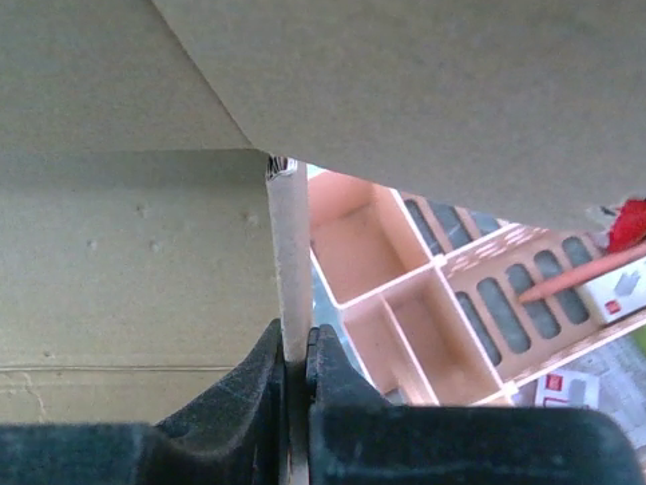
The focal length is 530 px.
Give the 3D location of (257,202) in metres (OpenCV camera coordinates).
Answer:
(-0.019, -0.011, 0.150)

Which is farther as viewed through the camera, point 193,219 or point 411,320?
point 411,320

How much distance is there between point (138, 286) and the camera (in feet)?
0.543

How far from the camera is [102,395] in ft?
0.571

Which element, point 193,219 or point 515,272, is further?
point 515,272

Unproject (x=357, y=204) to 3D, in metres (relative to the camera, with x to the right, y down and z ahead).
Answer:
(0.027, -0.029, 0.405)

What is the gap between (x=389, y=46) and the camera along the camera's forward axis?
6.1 cm

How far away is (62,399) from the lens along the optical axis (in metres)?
0.173

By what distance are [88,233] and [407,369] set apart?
24.7 centimetres

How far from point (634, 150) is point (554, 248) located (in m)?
0.351

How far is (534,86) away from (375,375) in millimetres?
316

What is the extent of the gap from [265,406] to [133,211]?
9.1 cm

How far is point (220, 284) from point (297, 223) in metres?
0.072

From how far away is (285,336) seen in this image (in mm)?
110

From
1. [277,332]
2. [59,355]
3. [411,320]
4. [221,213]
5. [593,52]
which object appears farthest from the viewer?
[411,320]

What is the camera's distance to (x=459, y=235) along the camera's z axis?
1.299 ft

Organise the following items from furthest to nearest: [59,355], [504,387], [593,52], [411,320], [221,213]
[411,320] → [504,387] → [59,355] → [221,213] → [593,52]

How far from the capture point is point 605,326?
0.359 meters

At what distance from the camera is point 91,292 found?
6.58 inches

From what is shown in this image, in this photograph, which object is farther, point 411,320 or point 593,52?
point 411,320

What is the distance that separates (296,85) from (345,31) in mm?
13

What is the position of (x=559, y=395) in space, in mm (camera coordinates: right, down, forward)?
(152, 98, 330)

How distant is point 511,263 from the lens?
38.4cm
